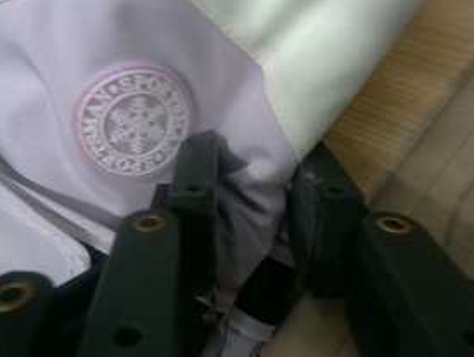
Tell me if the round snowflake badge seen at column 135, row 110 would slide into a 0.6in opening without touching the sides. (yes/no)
no
